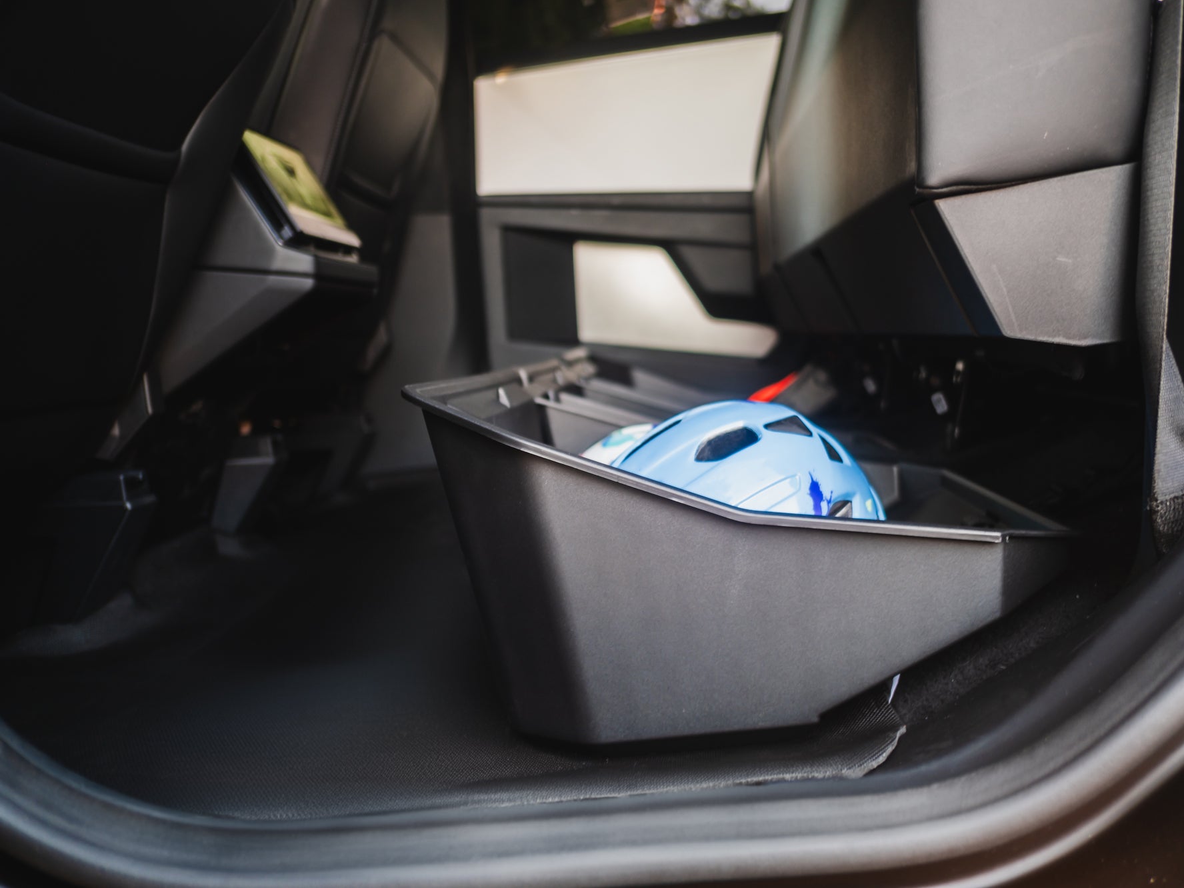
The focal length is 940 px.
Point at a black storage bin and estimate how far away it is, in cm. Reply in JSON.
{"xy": [697, 569], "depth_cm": 63.4}
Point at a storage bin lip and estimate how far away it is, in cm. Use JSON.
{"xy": [675, 493], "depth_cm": 61.4}
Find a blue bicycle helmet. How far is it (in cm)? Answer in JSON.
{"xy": [755, 460], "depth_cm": 78.9}
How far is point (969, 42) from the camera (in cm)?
65.7
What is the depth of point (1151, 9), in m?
0.654
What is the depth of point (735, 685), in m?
0.656
